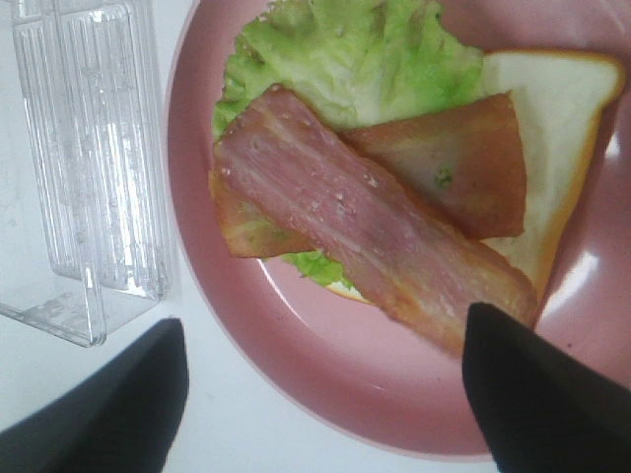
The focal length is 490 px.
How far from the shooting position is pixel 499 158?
0.14 metres

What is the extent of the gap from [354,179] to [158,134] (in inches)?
5.73

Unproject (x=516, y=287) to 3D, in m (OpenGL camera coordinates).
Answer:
(0.063, -0.022, -0.155)

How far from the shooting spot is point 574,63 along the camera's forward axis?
14.0 centimetres

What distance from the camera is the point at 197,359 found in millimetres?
297

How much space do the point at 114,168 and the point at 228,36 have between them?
0.13 m

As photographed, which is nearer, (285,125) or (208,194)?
(285,125)

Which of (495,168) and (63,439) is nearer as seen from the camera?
(63,439)

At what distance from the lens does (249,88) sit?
20.1 cm

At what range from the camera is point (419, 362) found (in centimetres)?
20.9

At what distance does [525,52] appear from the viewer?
148 millimetres

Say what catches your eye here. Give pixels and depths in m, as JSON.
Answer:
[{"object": "white bread slice", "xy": [552, 109], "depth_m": 0.145}]

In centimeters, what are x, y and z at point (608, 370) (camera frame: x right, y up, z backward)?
(9.1, -4.7, -15.5)

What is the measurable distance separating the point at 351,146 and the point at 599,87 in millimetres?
78

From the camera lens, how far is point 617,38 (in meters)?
0.14

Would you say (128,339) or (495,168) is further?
(128,339)

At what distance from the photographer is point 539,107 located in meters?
0.15

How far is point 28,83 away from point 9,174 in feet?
0.23
